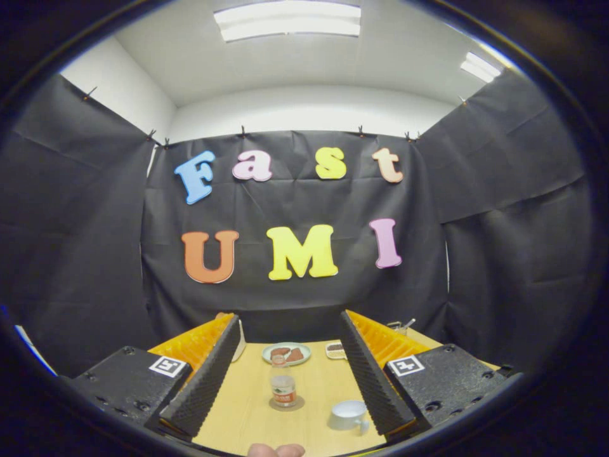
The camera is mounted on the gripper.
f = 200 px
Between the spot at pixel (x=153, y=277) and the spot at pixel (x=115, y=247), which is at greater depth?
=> The spot at pixel (x=153, y=277)
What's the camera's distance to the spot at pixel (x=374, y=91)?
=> 182.4 cm
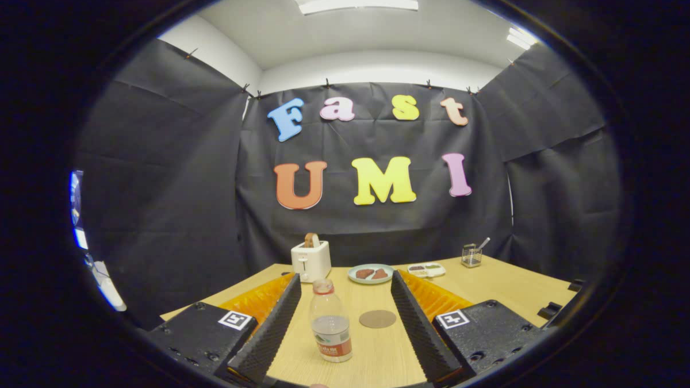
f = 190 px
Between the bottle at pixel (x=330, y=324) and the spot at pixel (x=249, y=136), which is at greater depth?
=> The spot at pixel (x=249, y=136)
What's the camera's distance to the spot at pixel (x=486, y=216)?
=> 88.3 cm
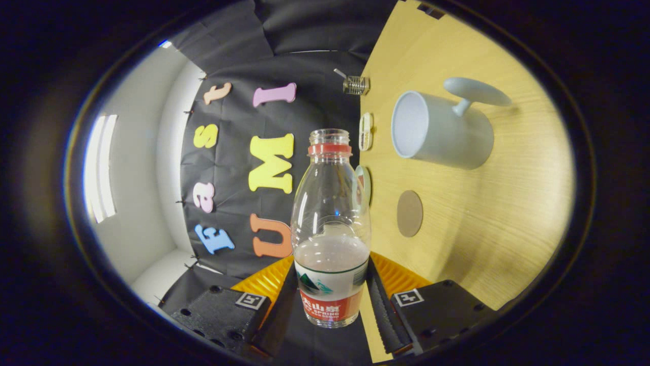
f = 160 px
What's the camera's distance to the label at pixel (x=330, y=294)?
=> 9.0 cm
